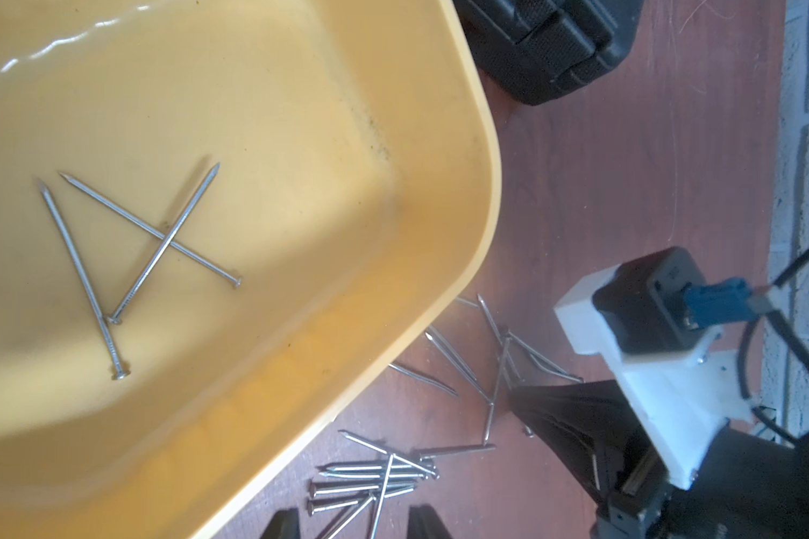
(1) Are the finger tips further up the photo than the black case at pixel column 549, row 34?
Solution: No.
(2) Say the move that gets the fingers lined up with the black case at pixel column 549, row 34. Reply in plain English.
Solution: Needs 0.095 m to the right and 0.123 m up to point at the black case at pixel column 549, row 34.
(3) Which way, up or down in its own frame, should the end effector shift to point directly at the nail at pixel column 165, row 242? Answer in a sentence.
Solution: In the gripper's own frame, pointing straight at the nail at pixel column 165, row 242 requires the gripper to move up.
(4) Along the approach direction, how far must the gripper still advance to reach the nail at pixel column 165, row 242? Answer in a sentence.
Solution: The nail at pixel column 165, row 242 is 0.088 m ahead.
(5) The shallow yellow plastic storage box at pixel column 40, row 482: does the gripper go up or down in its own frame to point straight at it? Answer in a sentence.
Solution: In gripper coordinates, the vertical direction toward the shallow yellow plastic storage box at pixel column 40, row 482 is down.
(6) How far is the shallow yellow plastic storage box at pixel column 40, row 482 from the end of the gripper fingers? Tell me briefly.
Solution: About 0.134 m straight-line.
